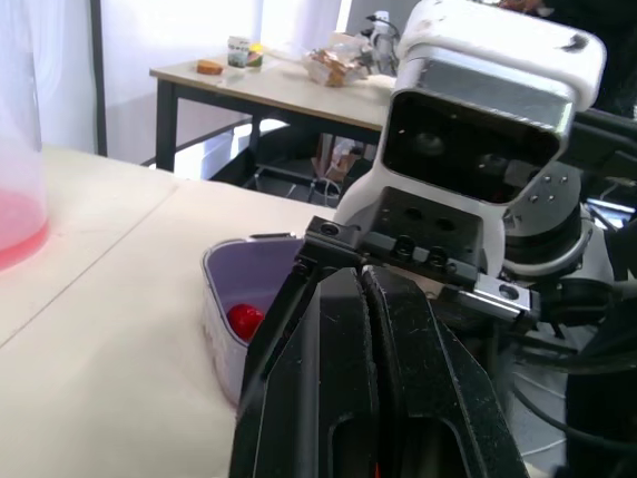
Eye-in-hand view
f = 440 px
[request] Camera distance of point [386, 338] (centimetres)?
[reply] The depth is 6.6 centimetres.
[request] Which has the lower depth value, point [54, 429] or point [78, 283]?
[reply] Point [54, 429] is nearer.
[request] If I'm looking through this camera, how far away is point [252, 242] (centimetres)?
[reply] Approximately 39.9 centimetres.
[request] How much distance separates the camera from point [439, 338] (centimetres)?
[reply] About 6.6 centimetres from the camera.
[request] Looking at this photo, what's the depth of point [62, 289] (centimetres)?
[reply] The camera is 39.9 centimetres from point [62, 289].
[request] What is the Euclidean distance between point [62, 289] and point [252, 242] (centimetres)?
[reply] roughly 18.0 centimetres
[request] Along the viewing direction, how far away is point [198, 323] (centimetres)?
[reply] It's roughly 38.7 centimetres from the lens.
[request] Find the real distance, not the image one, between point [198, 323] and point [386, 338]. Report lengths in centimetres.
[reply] 34.7 centimetres or so.
